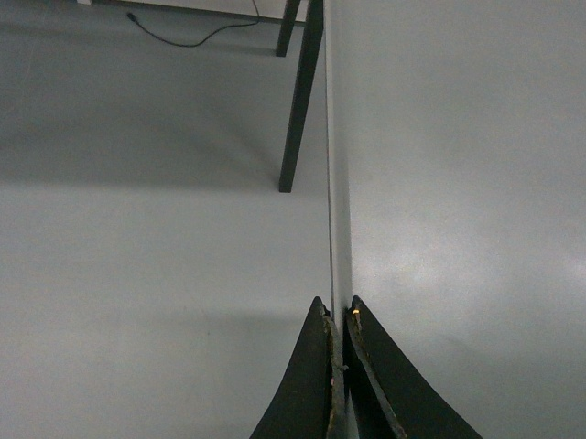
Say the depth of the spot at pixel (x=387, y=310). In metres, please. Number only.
0.107

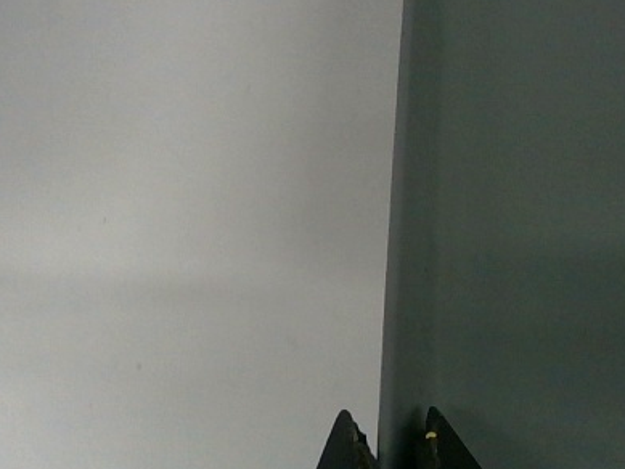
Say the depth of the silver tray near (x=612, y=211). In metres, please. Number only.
0.118

